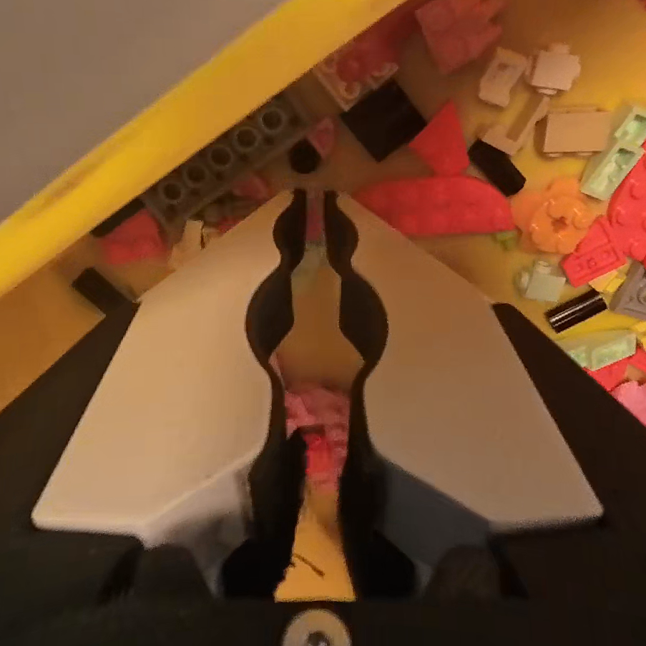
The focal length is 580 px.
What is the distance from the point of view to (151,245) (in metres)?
0.155

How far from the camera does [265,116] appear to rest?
138 mm

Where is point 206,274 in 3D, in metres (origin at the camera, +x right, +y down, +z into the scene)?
(-0.021, -0.010, 0.103)

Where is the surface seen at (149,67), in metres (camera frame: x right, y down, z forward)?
(-0.043, -0.064, 0.135)

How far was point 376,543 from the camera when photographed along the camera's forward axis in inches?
8.34

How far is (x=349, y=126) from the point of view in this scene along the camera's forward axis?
14.0cm

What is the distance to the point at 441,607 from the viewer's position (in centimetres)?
5.7

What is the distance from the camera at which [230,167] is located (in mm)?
145

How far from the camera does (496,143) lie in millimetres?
140

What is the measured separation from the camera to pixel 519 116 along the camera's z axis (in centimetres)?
14.2

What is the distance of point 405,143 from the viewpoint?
0.144 meters

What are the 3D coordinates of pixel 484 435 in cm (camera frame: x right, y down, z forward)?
(2.1, 1.4, 7.6)
